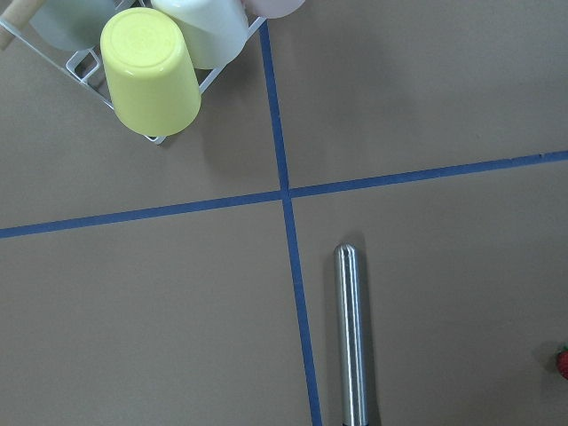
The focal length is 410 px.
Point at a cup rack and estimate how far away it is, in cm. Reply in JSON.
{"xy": [83, 68], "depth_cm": 44.9}
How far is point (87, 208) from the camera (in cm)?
44.2
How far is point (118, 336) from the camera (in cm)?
43.1
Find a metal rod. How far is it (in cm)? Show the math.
Position in the image: (353, 394)
Opposite edges: (339, 335), (361, 334)
Size in pixels = √((361 − 339)² + (335 − 334)²) = 22 px
Real size ≈ 2.2 cm
Distance = focal length × real size / size in pixels = 410 × 2.2 / 22 = 41.0 cm
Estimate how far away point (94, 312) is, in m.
0.43
